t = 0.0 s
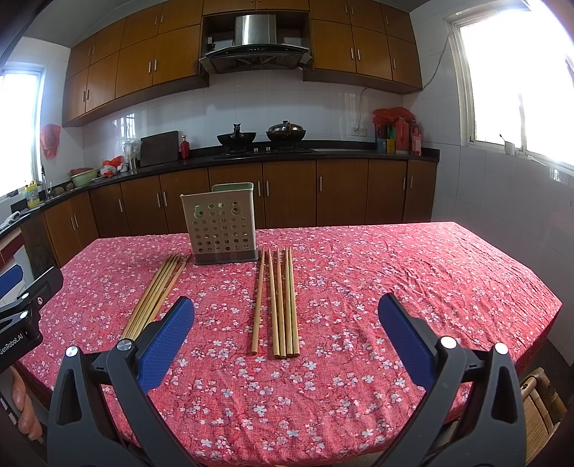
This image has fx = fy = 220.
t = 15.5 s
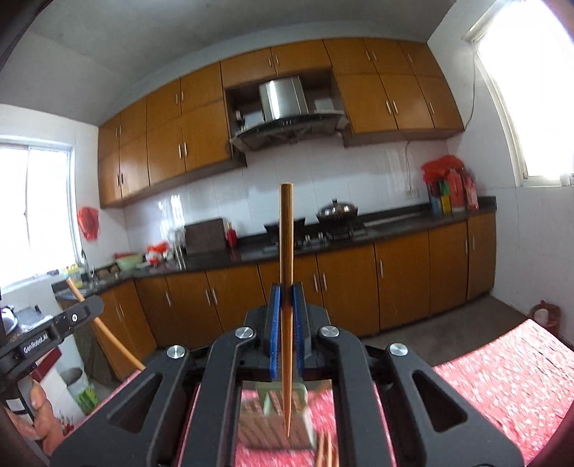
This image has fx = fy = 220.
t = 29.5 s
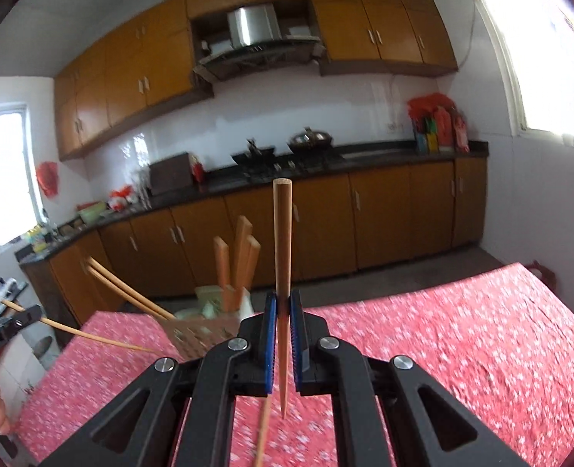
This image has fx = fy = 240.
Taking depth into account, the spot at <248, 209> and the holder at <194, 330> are 1.180 m apart.
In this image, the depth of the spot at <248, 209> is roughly 1.428 m.
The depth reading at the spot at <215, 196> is 1.396 m.
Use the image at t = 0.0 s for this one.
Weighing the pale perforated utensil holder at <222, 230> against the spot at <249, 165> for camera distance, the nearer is the pale perforated utensil holder at <222, 230>.
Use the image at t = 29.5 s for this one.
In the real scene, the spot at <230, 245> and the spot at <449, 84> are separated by 2.268 m, point to point.
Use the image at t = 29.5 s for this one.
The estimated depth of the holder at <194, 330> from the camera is 0.284 m.
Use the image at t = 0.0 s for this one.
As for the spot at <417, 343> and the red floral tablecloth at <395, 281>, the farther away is the red floral tablecloth at <395, 281>.
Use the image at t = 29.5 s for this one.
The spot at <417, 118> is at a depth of 1.609 m.
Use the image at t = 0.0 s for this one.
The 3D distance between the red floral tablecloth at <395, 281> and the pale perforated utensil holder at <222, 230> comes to 0.326 m.
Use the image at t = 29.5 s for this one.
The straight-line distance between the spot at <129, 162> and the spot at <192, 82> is 1.093 m.
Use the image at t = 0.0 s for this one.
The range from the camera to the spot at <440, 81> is 1.260 m.
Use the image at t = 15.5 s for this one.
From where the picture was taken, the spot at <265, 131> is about 1.455 m away.
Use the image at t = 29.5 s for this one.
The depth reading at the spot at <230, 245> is 1.511 m.
